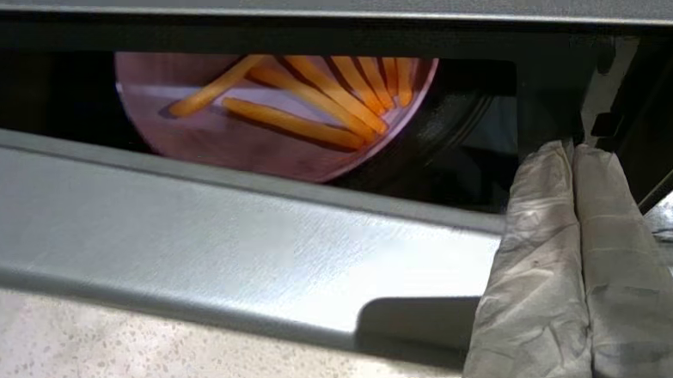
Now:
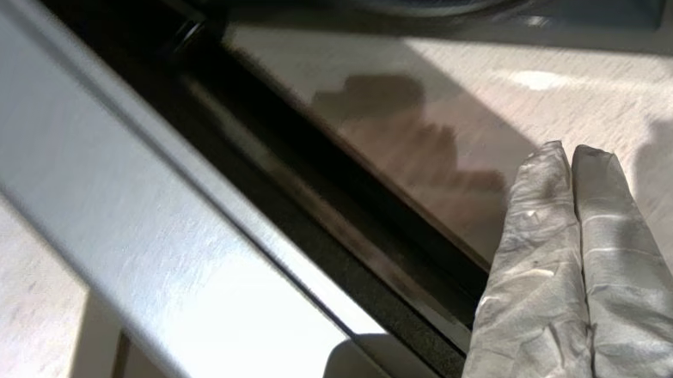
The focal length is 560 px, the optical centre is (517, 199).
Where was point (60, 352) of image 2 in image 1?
out of view
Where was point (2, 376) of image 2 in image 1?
out of view
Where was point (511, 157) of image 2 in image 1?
hidden
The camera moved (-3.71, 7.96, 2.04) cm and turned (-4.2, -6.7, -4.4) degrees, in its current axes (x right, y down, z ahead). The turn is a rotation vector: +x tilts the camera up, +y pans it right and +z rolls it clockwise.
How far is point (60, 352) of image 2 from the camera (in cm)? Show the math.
Same point in image 1: out of view, so can't triangulate
Depth by eye ≈ 41.7 cm
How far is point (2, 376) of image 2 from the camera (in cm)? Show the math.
Same point in image 1: out of view, so can't triangulate
Depth by eye ≈ 42.0 cm
